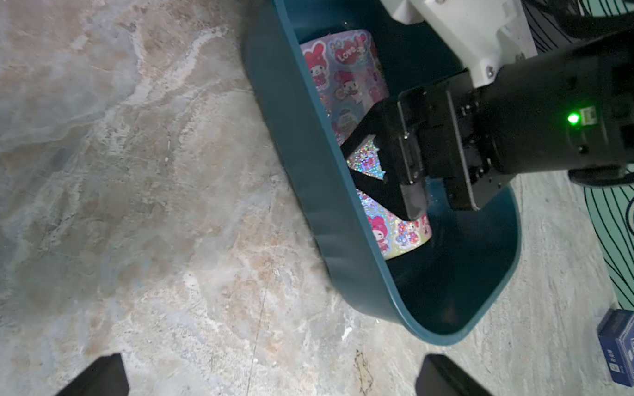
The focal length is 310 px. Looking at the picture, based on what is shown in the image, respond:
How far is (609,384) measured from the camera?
0.492 m

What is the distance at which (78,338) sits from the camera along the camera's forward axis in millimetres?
134

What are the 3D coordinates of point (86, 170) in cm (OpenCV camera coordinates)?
(-12.1, -1.3, 14.7)

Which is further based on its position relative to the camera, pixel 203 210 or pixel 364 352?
pixel 364 352

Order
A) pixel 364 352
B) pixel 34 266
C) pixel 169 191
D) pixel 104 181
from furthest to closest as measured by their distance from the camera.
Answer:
pixel 364 352
pixel 169 191
pixel 104 181
pixel 34 266

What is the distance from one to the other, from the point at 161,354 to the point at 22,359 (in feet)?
0.195

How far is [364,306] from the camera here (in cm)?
20.6

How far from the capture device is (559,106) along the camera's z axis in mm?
160

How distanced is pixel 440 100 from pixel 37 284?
8.52 inches

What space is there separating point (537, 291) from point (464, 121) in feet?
1.107

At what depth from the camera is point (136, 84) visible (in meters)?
0.169

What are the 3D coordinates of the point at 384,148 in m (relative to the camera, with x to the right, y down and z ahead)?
(0.038, -0.028, 0.194)

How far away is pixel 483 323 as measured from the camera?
1.117 ft

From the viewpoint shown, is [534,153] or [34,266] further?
[534,153]

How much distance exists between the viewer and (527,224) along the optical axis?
440 mm

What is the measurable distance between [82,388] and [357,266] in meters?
0.144

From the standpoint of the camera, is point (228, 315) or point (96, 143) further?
point (228, 315)

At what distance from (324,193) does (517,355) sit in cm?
31.2

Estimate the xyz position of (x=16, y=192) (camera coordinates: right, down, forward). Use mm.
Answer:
(-142, -2, 128)

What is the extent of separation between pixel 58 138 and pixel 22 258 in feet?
0.188

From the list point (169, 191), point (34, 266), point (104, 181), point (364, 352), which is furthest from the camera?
point (364, 352)

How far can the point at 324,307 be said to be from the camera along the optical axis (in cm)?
22.5

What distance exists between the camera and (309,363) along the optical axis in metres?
0.210
